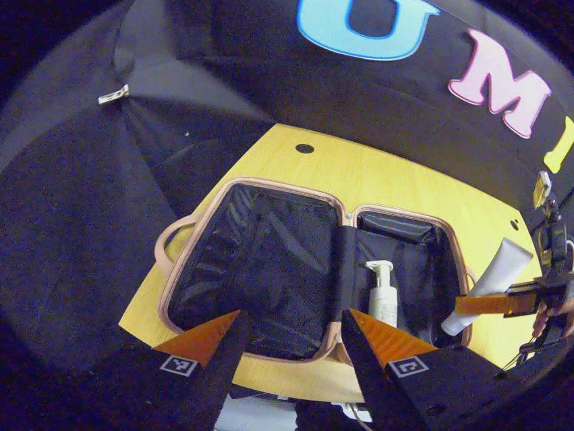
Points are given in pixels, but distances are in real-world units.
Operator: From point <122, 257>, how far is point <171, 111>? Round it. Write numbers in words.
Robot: fifty-four centimetres
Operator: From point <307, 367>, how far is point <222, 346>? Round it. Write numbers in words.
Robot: twenty-two centimetres
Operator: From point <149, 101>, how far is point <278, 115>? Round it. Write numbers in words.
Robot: forty-three centimetres
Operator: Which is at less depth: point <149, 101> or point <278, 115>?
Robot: point <149, 101>
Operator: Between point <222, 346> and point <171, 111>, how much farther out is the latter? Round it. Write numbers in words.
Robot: forty-four centimetres
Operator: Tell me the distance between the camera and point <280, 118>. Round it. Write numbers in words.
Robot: sixty-eight centimetres
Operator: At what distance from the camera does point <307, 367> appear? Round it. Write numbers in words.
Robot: twenty-three centimetres
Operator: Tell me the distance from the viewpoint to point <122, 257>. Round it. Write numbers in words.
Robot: fifty-five centimetres
